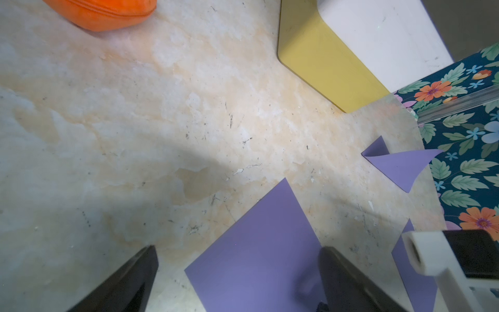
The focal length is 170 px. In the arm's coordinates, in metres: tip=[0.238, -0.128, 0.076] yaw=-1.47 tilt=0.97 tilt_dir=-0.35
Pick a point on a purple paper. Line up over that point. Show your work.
Purple paper: at (255, 272)
Going straight down, the gripper lands at: (199, 245)
Error right in the picture ≈ 0.058 m
Error up in the picture ≈ -0.024 m
Picture right, in the arm's axes = (cos(yaw), sin(yaw)) = (cos(-1.47), sin(-1.47)) = (0.101, -0.995)
Picture up, in the arm's axes = (-sin(yaw), cos(yaw)) = (0.995, 0.101)
Move = error right × picture right + error up × picture up = 0.058 × (0.101, -0.995) + (-0.024) × (0.995, 0.101) = (-0.018, -0.060) m
Target = tip + move = (0.238, -0.128) + (-0.018, -0.060) = (0.220, -0.188) m
Length of the move = √((-0.018)² + (-0.060)²) = 0.063 m
Lined up already (within 0.02 m)? 0.063 ≥ 0.02, so no
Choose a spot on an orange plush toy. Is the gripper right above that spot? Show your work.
Orange plush toy: at (97, 15)
Going straight down, the gripper lands at: (199, 245)
Error right in the picture ≈ -0.099 m
Error up in the picture ≈ 0.145 m
Picture right, in the arm's axes = (cos(yaw), sin(yaw)) = (cos(-1.47), sin(-1.47)) = (0.101, -0.995)
Picture up, in the arm's axes = (-sin(yaw), cos(yaw)) = (0.995, 0.101)
Move = error right × picture right + error up × picture up = -0.099 × (0.101, -0.995) + 0.145 × (0.995, 0.101) = (0.134, 0.113) m
Target = tip + move = (0.238, -0.128) + (0.134, 0.113) = (0.372, -0.015) m
Length of the move = √(0.134² + 0.113²) = 0.175 m
Lined up (within 0.02 m)? 0.175 ≥ 0.02, so no
